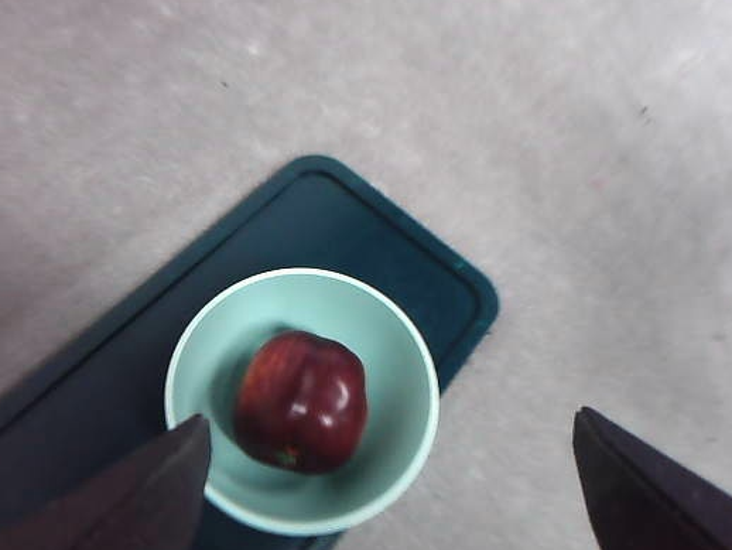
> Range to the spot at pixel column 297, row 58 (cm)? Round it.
Roughly 46 cm from the viewpoint.
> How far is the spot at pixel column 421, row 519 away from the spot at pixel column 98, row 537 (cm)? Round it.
My estimate is 27 cm.
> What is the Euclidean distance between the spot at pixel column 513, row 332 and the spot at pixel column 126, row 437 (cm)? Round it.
I'd say 23 cm.
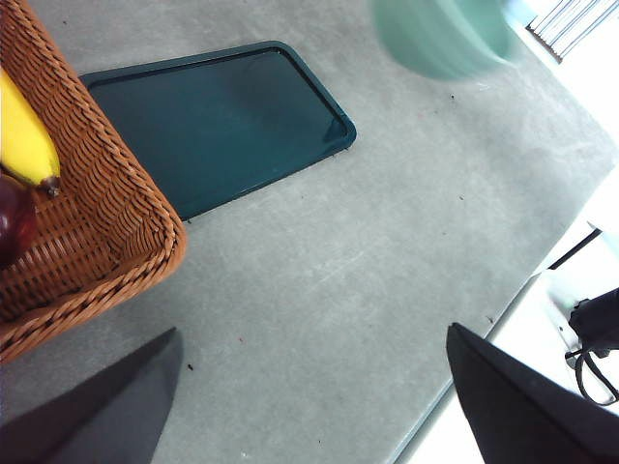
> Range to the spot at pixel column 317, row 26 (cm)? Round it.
Roughly 61 cm from the viewpoint.
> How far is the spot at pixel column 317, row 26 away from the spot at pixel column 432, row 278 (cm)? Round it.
My estimate is 38 cm.
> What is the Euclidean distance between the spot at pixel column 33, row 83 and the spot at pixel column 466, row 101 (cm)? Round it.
I'd say 58 cm.
